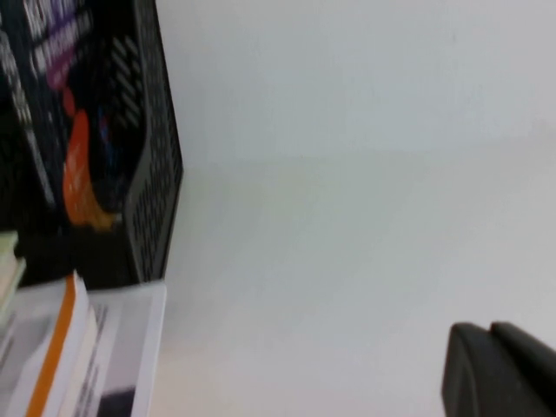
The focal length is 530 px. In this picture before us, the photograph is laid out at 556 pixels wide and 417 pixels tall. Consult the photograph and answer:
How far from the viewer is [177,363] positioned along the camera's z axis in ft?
1.203

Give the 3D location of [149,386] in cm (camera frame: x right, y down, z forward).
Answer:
(-6.9, 9.1, 29.1)

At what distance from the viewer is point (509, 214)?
50.1 cm

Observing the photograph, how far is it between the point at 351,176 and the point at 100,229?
1.013ft

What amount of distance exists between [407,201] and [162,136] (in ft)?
0.809

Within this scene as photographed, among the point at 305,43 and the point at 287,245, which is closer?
the point at 287,245

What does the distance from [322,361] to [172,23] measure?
36.6 centimetres

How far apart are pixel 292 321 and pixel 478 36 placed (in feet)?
1.237

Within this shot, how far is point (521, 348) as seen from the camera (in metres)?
0.100

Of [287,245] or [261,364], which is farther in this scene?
[287,245]

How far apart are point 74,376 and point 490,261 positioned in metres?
0.332

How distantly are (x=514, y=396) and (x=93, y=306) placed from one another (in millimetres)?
305

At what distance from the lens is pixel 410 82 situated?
582mm

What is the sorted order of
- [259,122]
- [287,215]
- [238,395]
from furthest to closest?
[259,122]
[287,215]
[238,395]

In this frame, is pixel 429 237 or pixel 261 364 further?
pixel 429 237

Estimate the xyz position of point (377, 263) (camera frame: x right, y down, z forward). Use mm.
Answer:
(86, 37, 447)

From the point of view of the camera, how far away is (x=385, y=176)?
570mm

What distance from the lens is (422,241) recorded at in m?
0.470

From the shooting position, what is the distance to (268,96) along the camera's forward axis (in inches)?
22.67

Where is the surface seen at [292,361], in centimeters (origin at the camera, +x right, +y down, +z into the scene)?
(1.1, 9.7, 36.2)

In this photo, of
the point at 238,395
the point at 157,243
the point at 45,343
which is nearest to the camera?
the point at 45,343

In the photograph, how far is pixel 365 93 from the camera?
58.3 cm

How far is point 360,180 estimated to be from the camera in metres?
0.565
